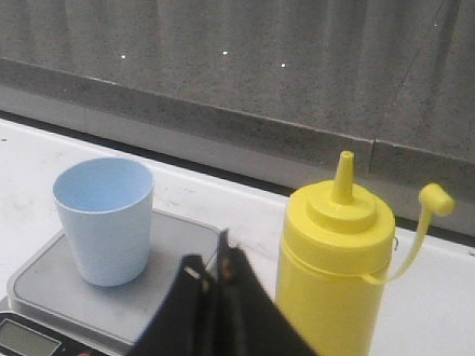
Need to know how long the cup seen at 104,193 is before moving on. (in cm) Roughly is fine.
Maybe 10 centimetres.
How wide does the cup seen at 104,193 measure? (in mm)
66 millimetres
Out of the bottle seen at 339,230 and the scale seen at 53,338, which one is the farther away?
The more distant is the scale.
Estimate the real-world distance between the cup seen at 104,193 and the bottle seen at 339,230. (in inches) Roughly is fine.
Looks like 8 inches.
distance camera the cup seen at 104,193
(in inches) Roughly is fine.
Its depth is about 17 inches.
